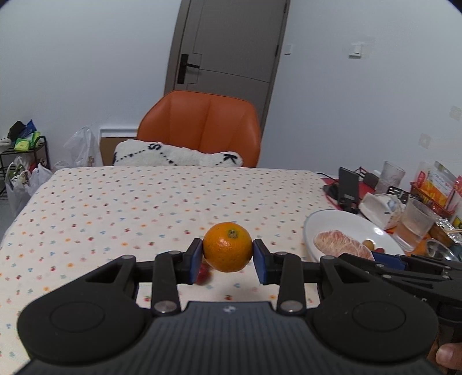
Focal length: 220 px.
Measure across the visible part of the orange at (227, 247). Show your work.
Actual span: about 3.6 cm
Endpoints: (226, 221), (228, 272)
Apparent span = sqrt((228 - 226)^2 + (272 - 221)^2) = 51 px
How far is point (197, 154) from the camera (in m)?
0.747
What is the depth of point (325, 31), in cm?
100.5
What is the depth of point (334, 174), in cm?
111.3
